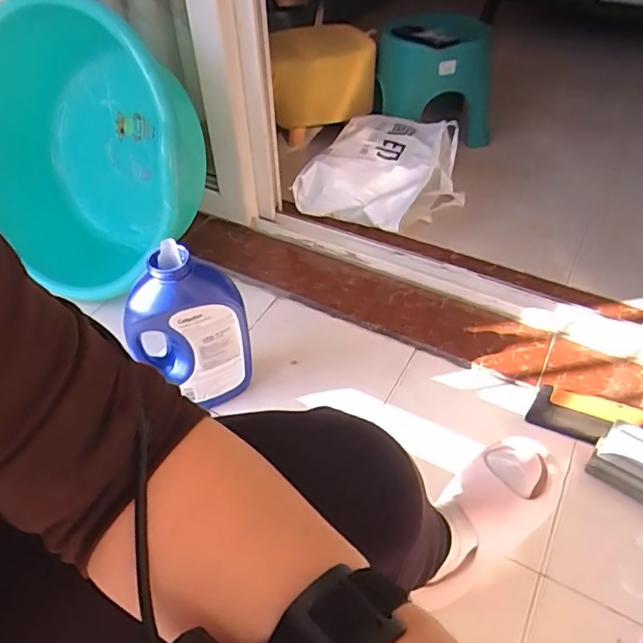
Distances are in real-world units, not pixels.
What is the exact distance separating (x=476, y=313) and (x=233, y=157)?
596mm

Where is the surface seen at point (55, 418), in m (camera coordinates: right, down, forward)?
(-0.107, 0.039, 0.216)

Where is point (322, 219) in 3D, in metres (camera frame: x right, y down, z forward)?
(0.003, -0.231, 1.218)

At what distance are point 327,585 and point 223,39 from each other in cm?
99.5

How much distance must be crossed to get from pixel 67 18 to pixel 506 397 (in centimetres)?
106.7

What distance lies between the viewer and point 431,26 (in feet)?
4.045

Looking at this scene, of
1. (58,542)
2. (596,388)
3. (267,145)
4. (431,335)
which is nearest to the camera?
(58,542)

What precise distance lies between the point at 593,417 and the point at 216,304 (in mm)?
594

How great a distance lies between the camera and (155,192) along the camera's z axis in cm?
116.9

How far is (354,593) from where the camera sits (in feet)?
0.671

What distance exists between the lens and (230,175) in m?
1.171

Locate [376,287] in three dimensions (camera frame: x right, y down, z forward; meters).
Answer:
(0.111, -0.068, 1.086)

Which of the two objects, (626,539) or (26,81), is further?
(26,81)

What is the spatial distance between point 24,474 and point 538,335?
93.1 centimetres

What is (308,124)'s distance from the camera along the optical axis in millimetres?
1408

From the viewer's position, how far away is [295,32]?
125.2 cm

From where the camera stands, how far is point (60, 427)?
21.7 cm

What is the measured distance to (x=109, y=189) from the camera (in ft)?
4.012

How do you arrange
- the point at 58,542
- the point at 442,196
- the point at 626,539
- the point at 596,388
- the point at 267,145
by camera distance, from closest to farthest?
the point at 58,542 < the point at 626,539 < the point at 596,388 < the point at 267,145 < the point at 442,196

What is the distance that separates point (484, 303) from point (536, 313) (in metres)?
0.095

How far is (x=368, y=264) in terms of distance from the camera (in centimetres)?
112.1

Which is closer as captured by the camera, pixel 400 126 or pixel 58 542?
pixel 58 542

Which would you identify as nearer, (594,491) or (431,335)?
(594,491)
